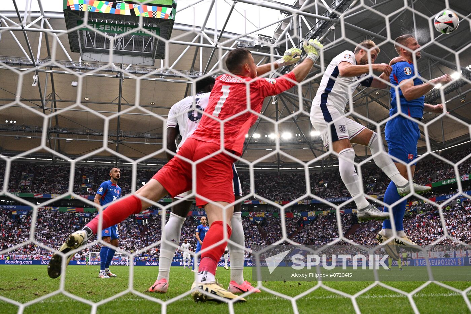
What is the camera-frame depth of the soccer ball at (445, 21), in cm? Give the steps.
Edges: (433, 21), (459, 21)
True size across the line of sight ≈ 25.8 cm
Size in pixels = 459 - 433 = 26 px
Focal length ≈ 340 px
Depth = focal length × true size / size in pixels = 340 × 25.8 / 26 = 337.4 cm
